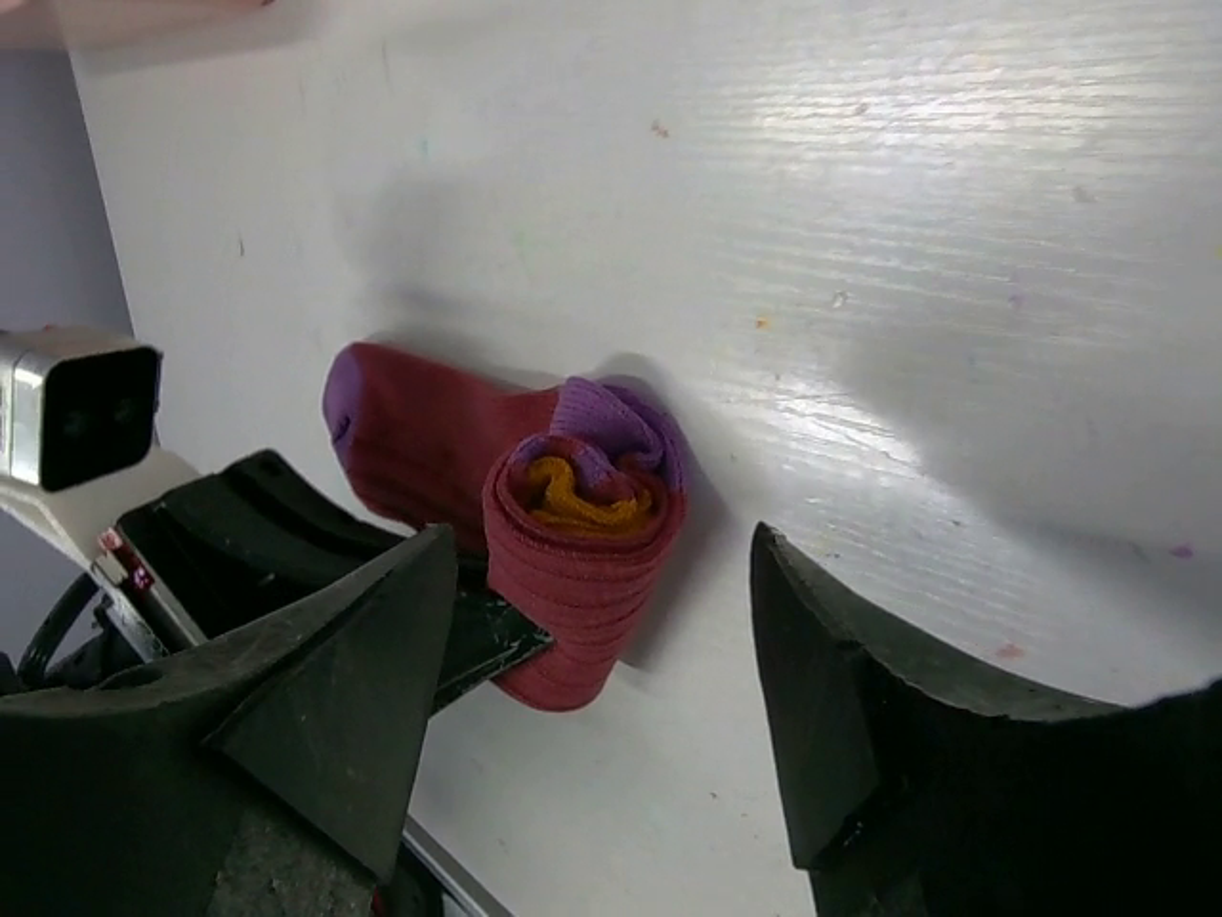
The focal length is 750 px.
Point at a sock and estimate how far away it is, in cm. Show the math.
Position in the image: (422, 428)
Endpoints: (407, 521), (447, 368)
Span in the image = √((447 − 407)² + (521 − 368)²) = 158 px
True span ≈ 6.1 cm
Distance = focal length × true span / span in the image = 750 × 6.1 / 158 = 29.0 cm
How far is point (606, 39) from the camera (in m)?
0.194
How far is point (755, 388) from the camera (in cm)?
19.1
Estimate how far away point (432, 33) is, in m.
0.238
